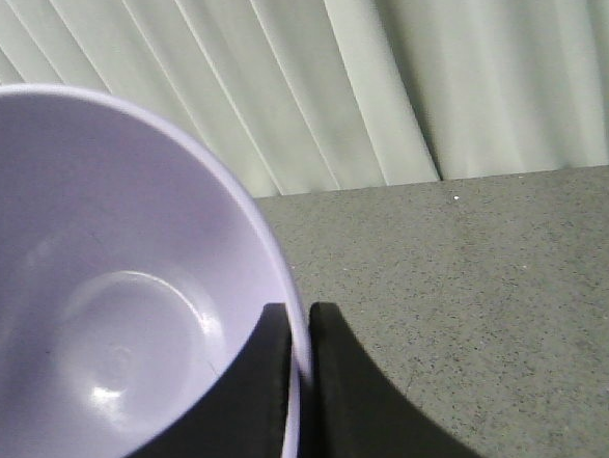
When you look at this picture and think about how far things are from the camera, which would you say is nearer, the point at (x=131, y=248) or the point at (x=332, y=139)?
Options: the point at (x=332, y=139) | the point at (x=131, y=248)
the point at (x=131, y=248)
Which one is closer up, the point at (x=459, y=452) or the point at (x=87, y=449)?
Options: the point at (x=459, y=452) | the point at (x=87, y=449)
the point at (x=459, y=452)
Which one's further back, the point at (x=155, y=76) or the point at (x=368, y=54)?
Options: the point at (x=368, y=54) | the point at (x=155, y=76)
the point at (x=155, y=76)
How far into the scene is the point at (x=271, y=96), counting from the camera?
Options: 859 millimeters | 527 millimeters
859 millimeters
